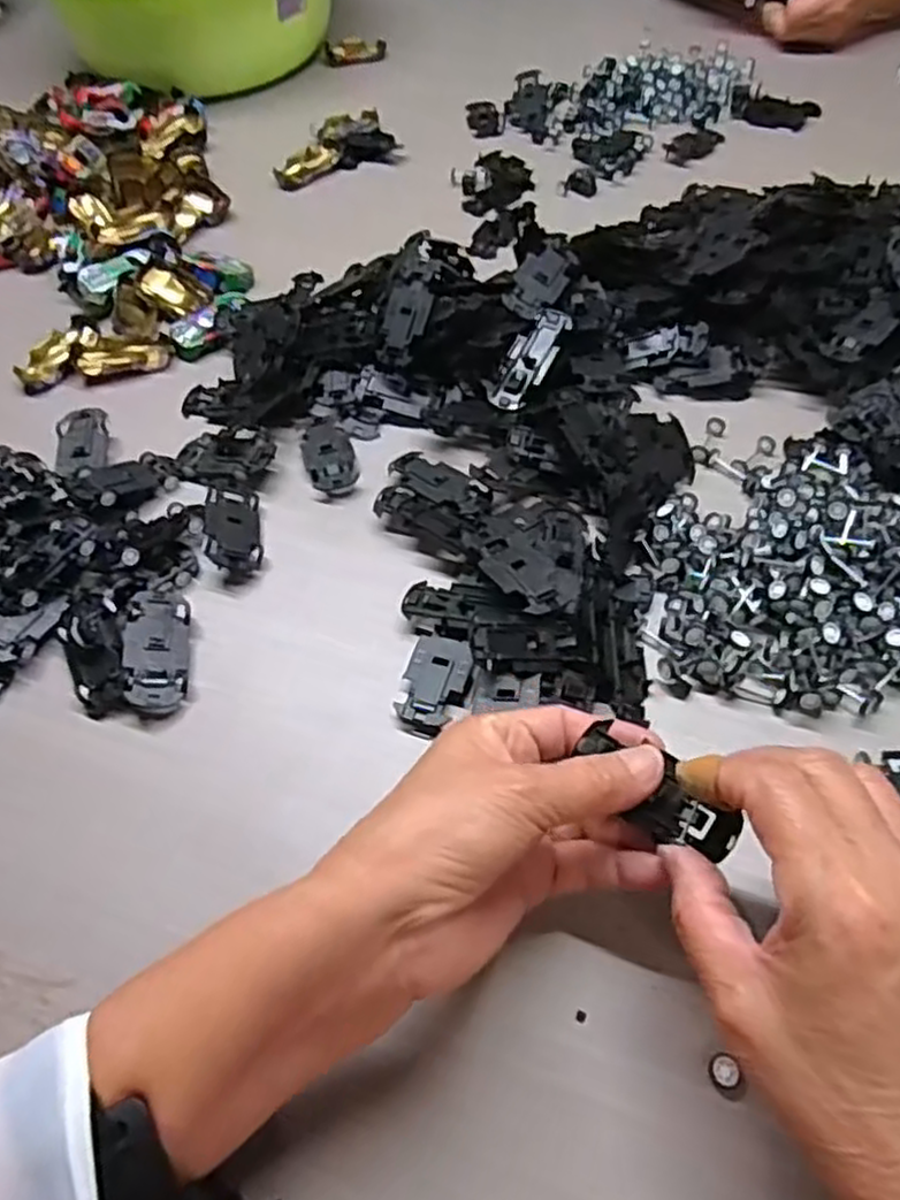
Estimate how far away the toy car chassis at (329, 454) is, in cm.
49.1
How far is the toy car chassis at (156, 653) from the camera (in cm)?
41.2
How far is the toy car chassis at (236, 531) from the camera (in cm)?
45.4
